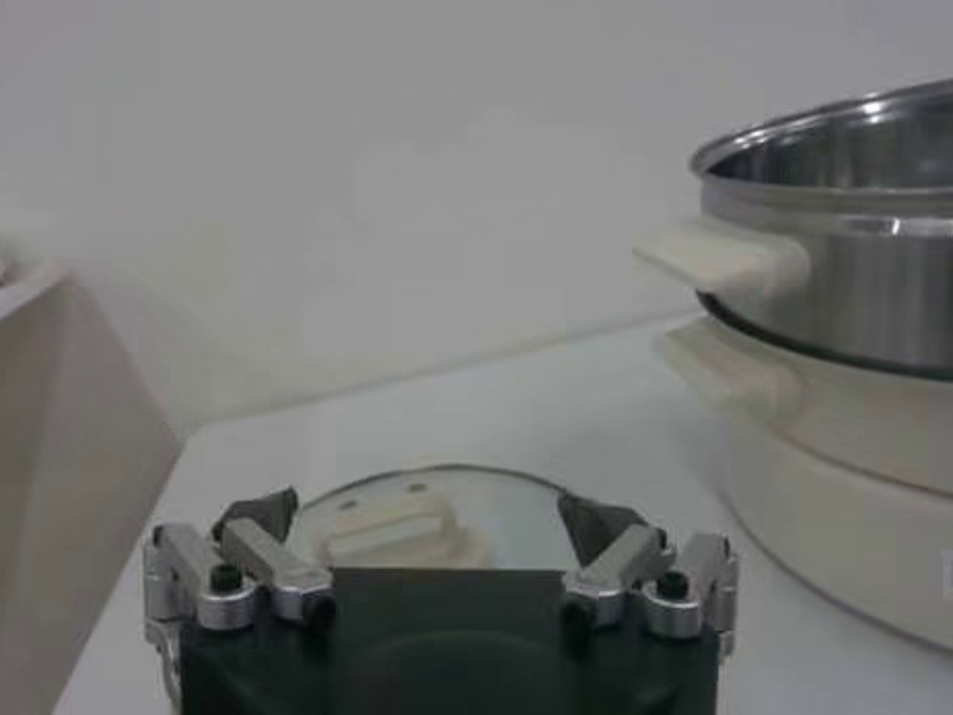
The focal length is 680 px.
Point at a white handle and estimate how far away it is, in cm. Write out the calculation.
Location: (723, 258)
Endpoints: (651, 241), (805, 279)
Apparent size = sqrt((805 - 651)^2 + (279 - 241)^2) = 159 px
Real size: about 7.3 cm
Depth = focal length * real size / apparent size = 680 * 7.3 / 159 = 31.2 cm
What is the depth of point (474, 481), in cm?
51.2
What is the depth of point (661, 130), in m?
0.641
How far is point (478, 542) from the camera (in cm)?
40.6
